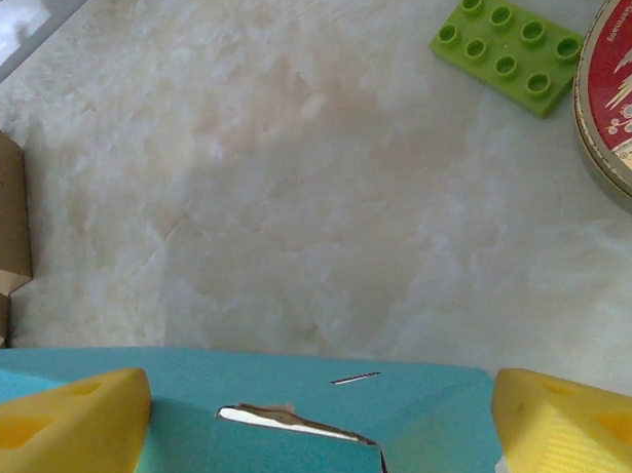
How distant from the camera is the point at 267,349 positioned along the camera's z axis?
24.0 centimetres

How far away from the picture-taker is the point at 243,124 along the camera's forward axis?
267mm

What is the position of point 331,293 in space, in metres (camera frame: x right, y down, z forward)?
(0.008, 0.031, 0.220)

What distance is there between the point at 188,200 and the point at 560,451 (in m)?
0.27

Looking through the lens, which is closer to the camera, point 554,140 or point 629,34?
point 629,34

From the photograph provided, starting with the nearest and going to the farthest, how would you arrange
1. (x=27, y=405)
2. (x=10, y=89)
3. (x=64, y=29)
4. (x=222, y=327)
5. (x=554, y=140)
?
(x=27, y=405)
(x=554, y=140)
(x=222, y=327)
(x=64, y=29)
(x=10, y=89)

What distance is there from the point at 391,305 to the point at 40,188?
39.6 centimetres

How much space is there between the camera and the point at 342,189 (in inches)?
8.73

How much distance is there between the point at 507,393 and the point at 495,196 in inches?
4.40

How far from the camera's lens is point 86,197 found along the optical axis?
36.5 cm

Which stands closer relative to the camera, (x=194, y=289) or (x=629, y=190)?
(x=629, y=190)

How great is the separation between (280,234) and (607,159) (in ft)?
0.54

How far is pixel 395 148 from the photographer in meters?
0.21

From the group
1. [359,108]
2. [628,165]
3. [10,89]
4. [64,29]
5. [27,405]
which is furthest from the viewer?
[10,89]

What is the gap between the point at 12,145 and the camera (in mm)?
430

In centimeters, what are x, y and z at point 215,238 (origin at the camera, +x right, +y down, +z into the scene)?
(-6.7, 0.1, 27.2)

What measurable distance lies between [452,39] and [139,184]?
252mm

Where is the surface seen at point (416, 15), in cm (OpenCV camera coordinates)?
(5.2, -11.4, 20.6)

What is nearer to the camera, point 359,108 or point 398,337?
point 398,337

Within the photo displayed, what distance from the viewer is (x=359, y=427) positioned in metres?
0.07

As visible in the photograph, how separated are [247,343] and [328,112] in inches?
5.78

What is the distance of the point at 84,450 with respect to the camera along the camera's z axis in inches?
2.72

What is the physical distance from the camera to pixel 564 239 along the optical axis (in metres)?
0.16
